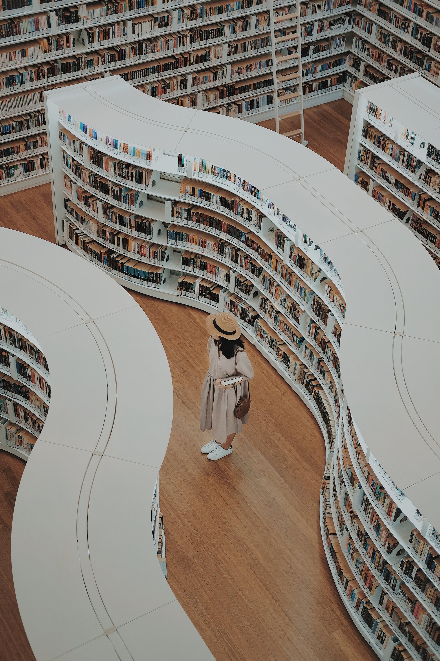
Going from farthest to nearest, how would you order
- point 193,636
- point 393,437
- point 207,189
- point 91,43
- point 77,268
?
point 91,43
point 207,189
point 77,268
point 393,437
point 193,636

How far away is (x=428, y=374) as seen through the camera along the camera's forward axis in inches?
214

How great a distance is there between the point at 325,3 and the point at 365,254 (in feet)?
18.9

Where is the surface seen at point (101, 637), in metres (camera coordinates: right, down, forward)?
(-0.63, 1.62, 4.05)

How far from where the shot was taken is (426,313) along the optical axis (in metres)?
5.89

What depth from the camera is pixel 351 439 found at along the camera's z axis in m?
5.59

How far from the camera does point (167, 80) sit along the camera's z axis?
995cm

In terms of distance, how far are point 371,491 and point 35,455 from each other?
230 centimetres

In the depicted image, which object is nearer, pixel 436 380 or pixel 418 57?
pixel 436 380

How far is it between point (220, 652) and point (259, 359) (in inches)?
121

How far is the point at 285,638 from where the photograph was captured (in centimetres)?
580

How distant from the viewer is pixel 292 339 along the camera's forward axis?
7.41 meters

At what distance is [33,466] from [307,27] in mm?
8091

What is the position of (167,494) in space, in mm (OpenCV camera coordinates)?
(-461, 1435, 6695)

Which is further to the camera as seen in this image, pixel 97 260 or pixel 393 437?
pixel 97 260

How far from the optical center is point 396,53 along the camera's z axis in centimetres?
1038

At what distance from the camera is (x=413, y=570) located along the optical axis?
16.9 feet

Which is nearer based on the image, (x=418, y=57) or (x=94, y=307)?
(x=94, y=307)

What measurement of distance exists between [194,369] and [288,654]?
299 centimetres

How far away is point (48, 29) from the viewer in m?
8.81

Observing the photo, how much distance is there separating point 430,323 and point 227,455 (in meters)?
2.31

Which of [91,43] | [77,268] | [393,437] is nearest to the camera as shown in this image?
[393,437]

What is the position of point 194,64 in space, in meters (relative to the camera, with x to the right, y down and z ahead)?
(-0.33, -3.46, 9.98)
